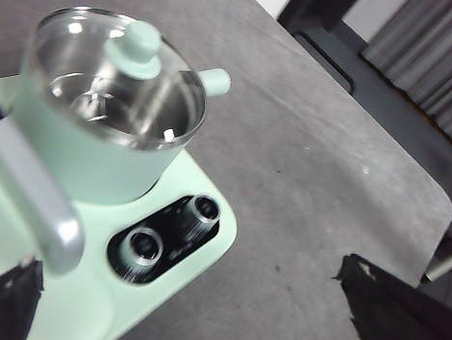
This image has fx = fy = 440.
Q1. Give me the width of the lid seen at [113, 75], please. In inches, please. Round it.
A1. Somewhere near 4in.

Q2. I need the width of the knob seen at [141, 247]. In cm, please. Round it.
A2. Maybe 4cm.

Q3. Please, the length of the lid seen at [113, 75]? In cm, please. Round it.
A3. 15cm or so.

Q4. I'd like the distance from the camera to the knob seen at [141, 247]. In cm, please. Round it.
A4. I'd estimate 36cm.

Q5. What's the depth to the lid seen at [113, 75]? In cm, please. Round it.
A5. Roughly 36cm.

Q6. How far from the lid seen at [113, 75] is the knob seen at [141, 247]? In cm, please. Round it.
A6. Straight line: 14cm.

